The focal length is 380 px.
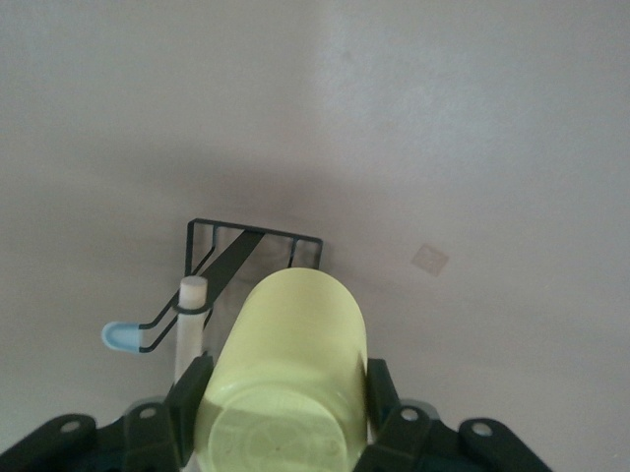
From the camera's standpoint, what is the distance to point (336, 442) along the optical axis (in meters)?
0.115

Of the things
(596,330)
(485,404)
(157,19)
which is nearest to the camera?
(157,19)

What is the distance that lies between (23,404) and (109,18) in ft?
1.443

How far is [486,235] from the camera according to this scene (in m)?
0.356

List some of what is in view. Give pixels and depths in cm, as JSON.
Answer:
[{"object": "yellow cup", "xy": [290, 365], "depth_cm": 11.7}, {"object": "rack", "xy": [246, 246], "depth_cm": 34.5}]

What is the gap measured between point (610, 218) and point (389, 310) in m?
0.219

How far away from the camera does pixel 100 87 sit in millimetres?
348

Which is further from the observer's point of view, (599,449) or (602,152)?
(599,449)

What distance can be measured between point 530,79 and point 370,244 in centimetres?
19.7

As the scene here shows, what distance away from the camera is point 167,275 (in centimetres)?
39.1

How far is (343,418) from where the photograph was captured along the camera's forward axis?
114 mm

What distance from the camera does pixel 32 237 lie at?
1.285 ft

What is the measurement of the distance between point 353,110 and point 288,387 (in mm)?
277

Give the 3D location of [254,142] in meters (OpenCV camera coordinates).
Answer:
(-0.058, -0.088, 0.351)

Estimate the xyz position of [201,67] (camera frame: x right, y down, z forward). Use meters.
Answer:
(-0.104, -0.152, 0.337)

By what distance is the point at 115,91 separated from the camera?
34.8 centimetres

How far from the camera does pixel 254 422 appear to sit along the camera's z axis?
0.115 meters

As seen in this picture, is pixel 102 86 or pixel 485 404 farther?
pixel 485 404
